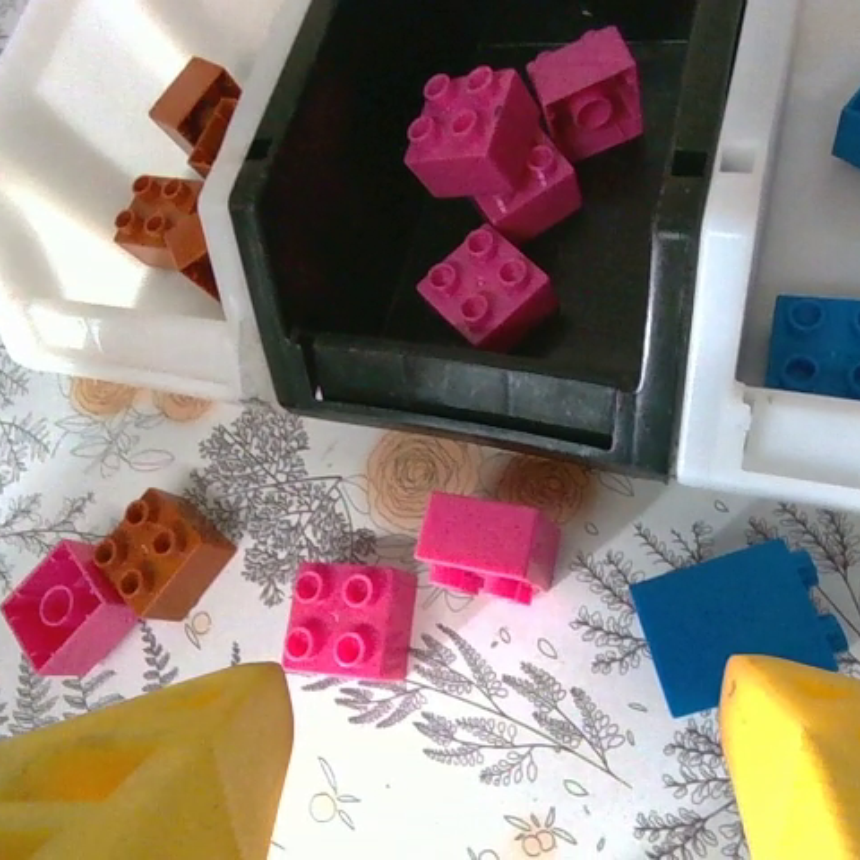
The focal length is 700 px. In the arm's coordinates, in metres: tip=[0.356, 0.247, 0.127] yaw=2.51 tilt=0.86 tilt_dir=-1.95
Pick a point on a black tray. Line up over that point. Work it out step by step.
Black tray: at (459, 384)
Where the gripper would land: (619, 702)
Error right in the image ~ -0.030 m
Error up in the image ~ 0.081 m
Image right, in the arm's axes = (cos(yaw), sin(yaw)) = (cos(2.51), sin(2.51)) = (-0.807, 0.590)
Image up, in the arm's axes = (-sin(yaw), cos(yaw)) = (-0.590, -0.807)
Move = error right * image right + error up * image up = -0.030 * (-0.807, 0.590) + 0.081 * (-0.590, -0.807) = (-0.024, -0.083) m
Target = tip + move = (0.356, 0.247) + (-0.024, -0.083) = (0.332, 0.164) m
Distance to move = sqrt((-0.024)**2 + (-0.083)**2) = 0.086 m
Lined up to begin with (within 0.02 m)? 0.086 >= 0.02, so no
